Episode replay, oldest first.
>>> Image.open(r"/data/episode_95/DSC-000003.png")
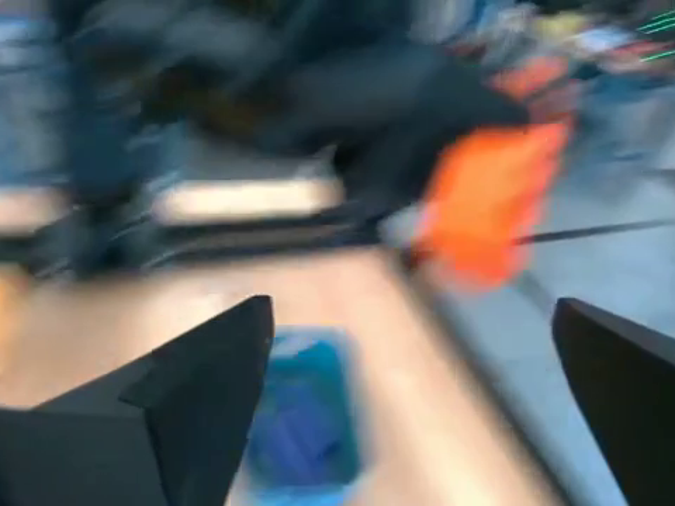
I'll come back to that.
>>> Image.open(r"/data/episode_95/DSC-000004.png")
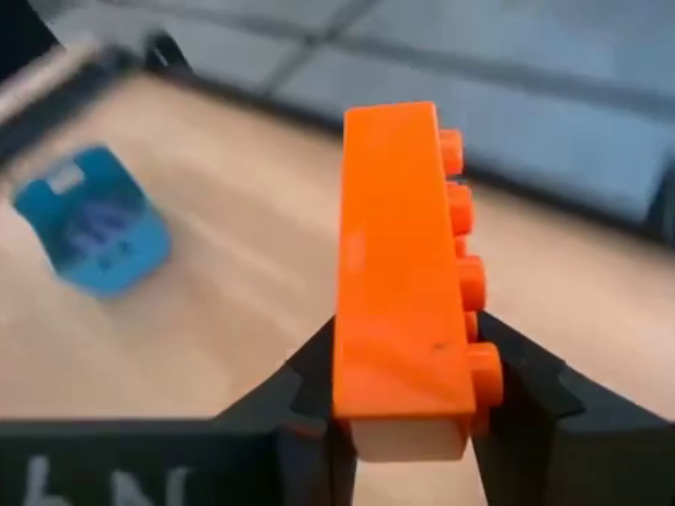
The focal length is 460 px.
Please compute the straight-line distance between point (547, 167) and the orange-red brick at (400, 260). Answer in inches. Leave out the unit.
63.0
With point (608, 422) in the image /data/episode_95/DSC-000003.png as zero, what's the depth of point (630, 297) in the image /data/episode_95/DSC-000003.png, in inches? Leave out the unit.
82.8
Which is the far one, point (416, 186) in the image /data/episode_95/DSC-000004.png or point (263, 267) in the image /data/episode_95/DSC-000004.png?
point (263, 267) in the image /data/episode_95/DSC-000004.png
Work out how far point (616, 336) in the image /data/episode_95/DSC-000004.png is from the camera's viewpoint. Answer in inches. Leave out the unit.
12.0
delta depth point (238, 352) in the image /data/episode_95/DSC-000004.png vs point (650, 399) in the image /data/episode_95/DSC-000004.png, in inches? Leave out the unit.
3.6
